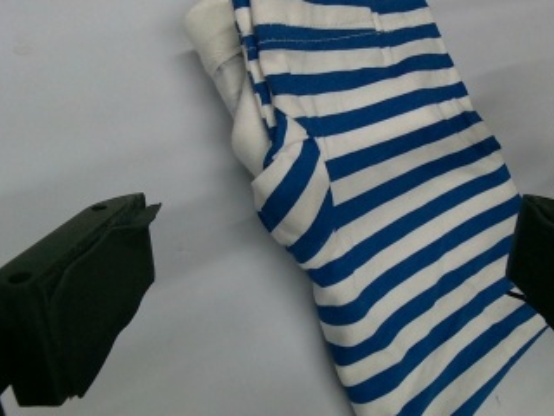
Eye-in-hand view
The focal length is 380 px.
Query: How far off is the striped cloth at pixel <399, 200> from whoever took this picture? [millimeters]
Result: 174 millimeters
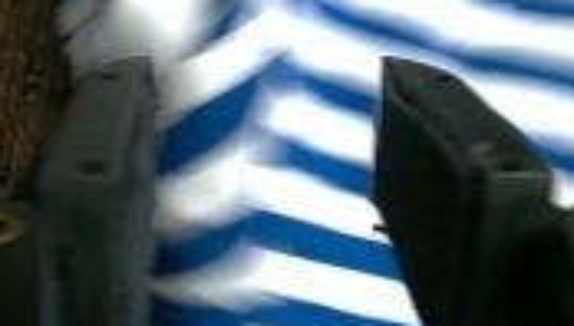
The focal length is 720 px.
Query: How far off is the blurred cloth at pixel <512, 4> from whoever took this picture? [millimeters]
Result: 179 millimeters
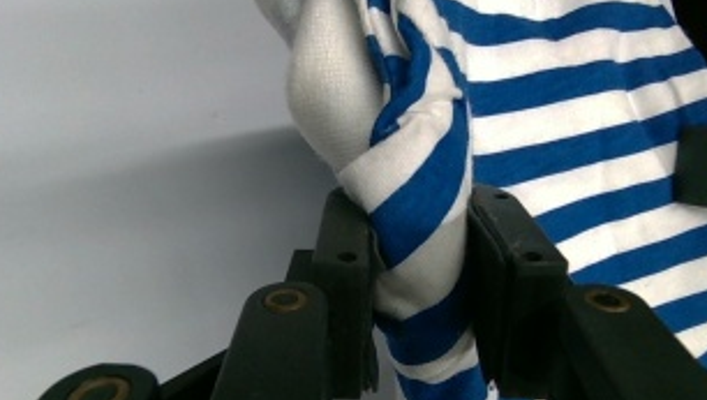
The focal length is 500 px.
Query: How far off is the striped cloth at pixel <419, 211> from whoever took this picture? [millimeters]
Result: 82 millimeters
